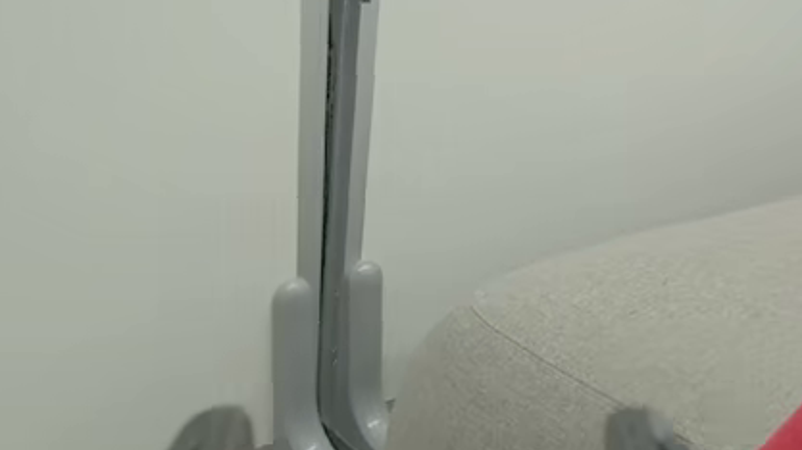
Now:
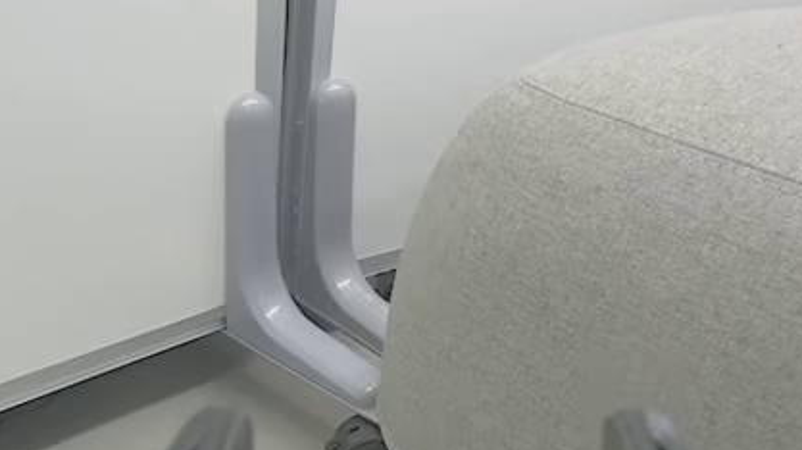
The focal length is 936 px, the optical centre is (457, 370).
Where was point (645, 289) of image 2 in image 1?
out of view
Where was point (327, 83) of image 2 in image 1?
[359, 265]
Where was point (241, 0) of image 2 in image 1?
[285, 211]
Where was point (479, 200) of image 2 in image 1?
[431, 398]
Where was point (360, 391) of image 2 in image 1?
out of view
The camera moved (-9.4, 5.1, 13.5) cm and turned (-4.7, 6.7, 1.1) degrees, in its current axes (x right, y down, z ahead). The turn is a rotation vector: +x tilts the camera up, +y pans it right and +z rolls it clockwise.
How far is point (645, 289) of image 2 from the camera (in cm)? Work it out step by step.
In image 1: out of view, so can't triangulate
Depth by eye: about 37.7 cm
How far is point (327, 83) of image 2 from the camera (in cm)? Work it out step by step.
In image 1: (359, 265)
Lens distortion: small
With the camera's turn undone = (359, 265) rotated by (4.7, -6.7, -1.1) degrees = (242, 186)
Shift in y = 186 - 83 = 103 px
Pixels from centre = 186 - 370 = -184 px
Depth = (focal length * move down - pixels from centre * move ahead) / shift = (936 * 5.1 - (-184) * 13.5) / 103 = (4773.6 - (-2484)) / 103 = 7257.6 / 103 = 70.5 cm
